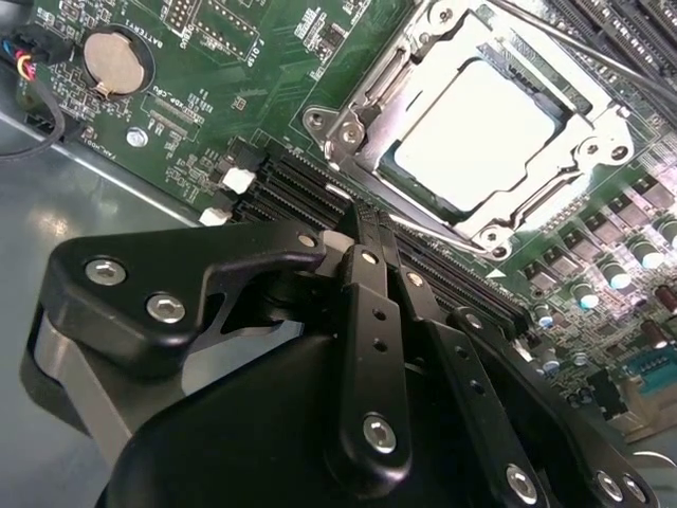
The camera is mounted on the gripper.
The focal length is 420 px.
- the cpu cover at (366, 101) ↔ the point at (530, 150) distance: 0.059 m
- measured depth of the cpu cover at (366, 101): 0.139 m
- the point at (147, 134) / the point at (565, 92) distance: 0.149 m
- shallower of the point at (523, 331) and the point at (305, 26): the point at (305, 26)
